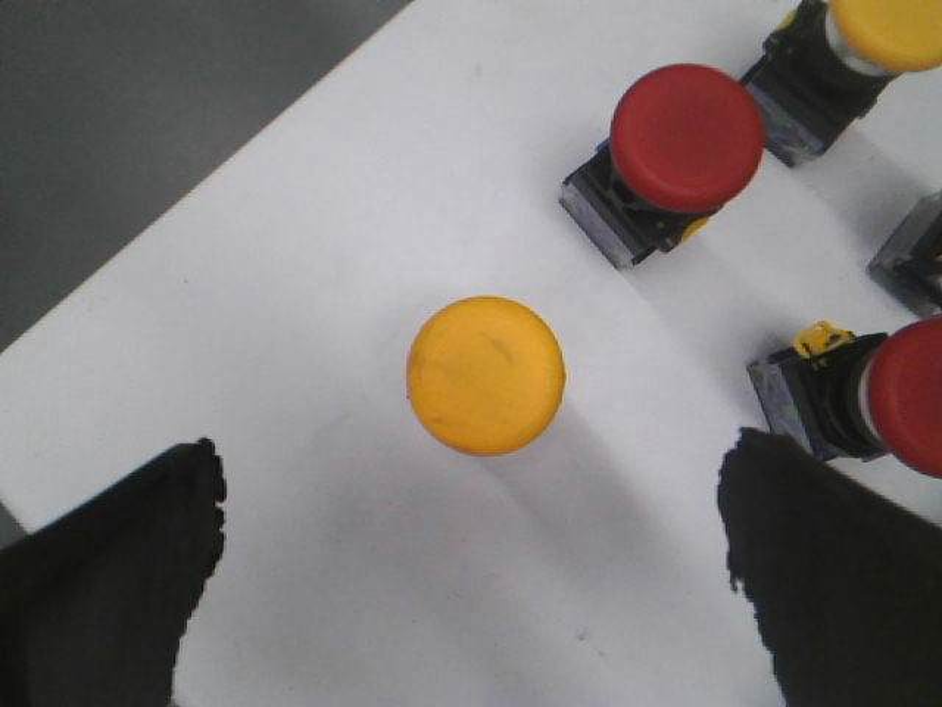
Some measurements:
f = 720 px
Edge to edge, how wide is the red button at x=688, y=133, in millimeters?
37 mm
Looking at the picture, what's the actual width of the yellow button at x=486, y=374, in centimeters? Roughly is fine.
4 cm
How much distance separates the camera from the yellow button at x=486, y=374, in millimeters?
170 mm
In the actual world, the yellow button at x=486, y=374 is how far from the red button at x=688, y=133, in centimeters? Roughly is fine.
8 cm
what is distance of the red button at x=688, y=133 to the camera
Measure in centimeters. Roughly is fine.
18 cm
